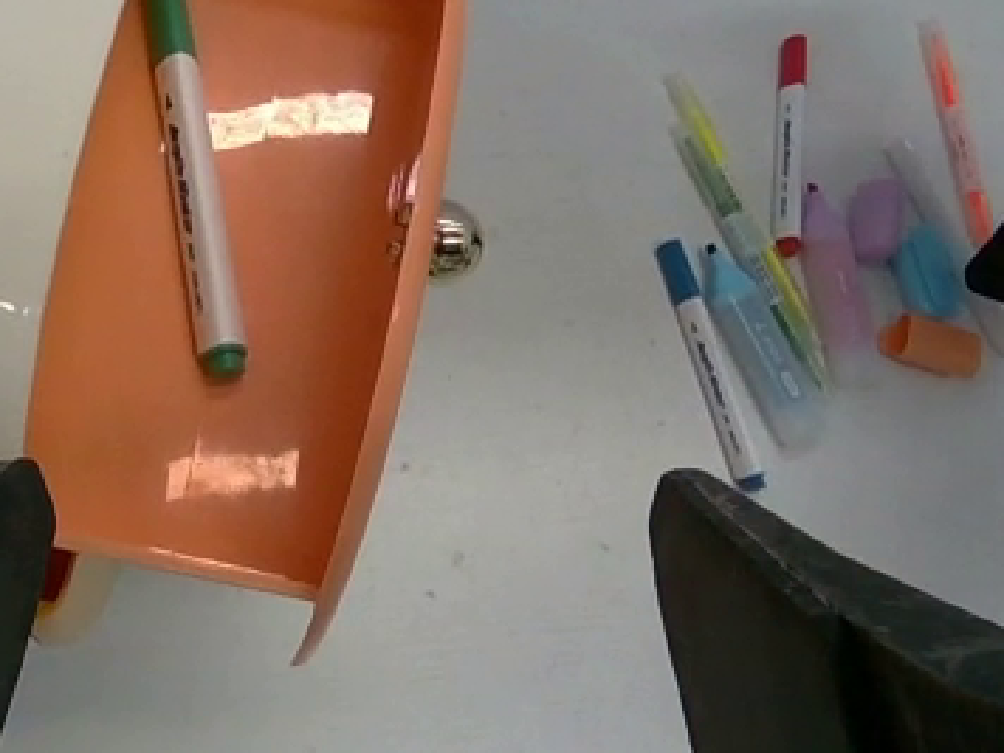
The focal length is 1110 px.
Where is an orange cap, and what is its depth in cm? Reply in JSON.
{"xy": [923, 342], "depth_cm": 52.4}
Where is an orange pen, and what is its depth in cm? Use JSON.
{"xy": [980, 198], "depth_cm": 56.5}
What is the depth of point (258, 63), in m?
0.321
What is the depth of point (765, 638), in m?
0.105
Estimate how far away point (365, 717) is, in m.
0.451
